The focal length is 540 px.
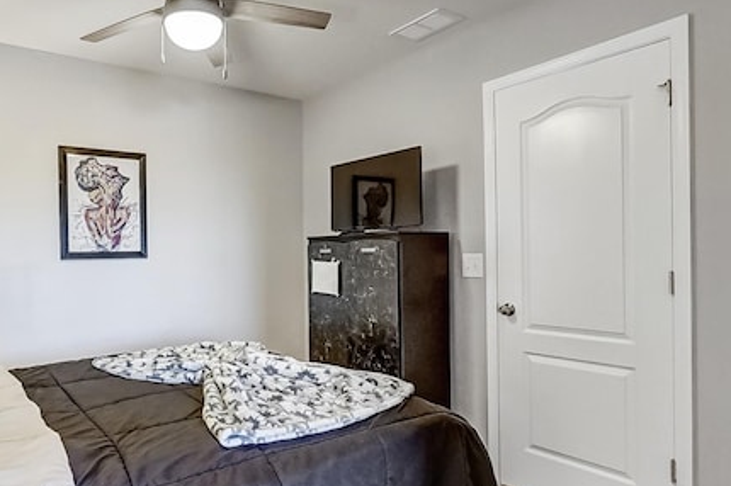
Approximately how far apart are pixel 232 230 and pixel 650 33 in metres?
2.76

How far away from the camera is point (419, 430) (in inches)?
66.5

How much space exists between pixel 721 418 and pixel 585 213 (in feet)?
3.13

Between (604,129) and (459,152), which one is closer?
(604,129)

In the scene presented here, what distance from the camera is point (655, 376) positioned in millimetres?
2289

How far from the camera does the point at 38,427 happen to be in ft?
4.79

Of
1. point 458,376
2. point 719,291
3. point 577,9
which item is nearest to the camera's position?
point 719,291

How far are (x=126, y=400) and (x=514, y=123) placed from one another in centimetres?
219

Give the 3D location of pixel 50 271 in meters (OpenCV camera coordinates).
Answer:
(-1.91, 0.17, 3.14)

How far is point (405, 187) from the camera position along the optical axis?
318 cm

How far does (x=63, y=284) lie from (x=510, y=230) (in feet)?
8.60

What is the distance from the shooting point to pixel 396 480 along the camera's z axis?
1.59 m

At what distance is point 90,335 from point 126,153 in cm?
118

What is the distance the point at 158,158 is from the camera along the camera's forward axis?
3.58 meters

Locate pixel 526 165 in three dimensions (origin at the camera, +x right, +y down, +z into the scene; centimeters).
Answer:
(78, -38, 277)

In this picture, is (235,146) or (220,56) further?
(235,146)

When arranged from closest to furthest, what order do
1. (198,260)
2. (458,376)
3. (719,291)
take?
(719,291)
(458,376)
(198,260)

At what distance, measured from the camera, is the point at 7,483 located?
1.12m

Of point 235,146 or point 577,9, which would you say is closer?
point 577,9

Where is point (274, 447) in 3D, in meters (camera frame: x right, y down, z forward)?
(-0.25, 0.56, 1.44)

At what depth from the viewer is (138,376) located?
2.15 meters

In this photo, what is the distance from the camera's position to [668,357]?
2.25 meters

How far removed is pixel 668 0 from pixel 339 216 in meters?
2.09
